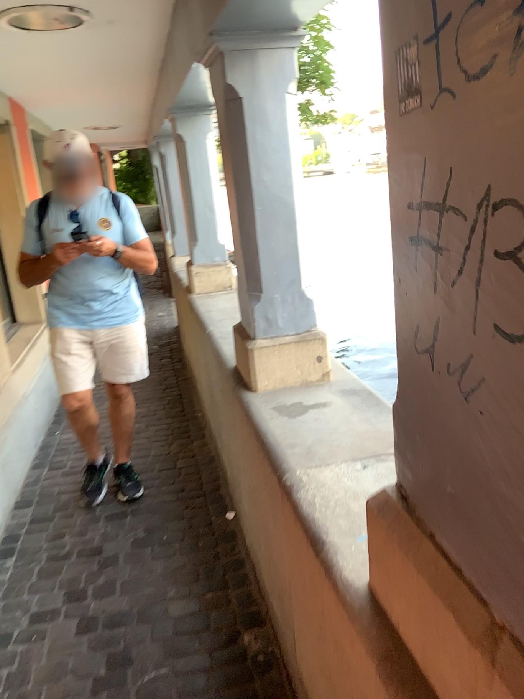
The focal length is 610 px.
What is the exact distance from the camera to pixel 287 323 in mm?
2081

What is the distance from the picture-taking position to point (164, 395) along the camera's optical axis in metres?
4.17

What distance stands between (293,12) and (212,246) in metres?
2.27

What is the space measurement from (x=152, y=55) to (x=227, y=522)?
2.41 m

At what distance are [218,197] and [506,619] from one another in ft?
10.7

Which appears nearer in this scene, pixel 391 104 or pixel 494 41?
pixel 494 41

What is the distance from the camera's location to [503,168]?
56 centimetres

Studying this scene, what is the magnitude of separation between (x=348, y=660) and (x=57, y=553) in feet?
5.69

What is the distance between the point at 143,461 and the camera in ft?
10.7

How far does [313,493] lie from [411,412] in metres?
0.58

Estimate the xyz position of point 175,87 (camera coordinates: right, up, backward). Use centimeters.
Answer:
(-49, 147, -345)

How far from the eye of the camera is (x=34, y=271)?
8.58 ft

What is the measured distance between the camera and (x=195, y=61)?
208cm

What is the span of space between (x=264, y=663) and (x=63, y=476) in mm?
1687

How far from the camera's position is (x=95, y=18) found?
2.62m

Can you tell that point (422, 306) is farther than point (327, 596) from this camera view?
No

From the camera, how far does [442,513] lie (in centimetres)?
84

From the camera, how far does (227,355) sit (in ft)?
8.69

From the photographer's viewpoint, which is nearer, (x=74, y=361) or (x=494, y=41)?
(x=494, y=41)

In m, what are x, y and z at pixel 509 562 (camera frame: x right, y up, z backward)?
(0.27, -0.23, -0.67)

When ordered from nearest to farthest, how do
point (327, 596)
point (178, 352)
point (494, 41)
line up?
point (494, 41) < point (327, 596) < point (178, 352)

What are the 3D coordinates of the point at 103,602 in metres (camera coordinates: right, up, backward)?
(-0.56, -0.89, -2.18)

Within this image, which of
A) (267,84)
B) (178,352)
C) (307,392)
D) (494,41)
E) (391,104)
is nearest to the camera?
(494,41)
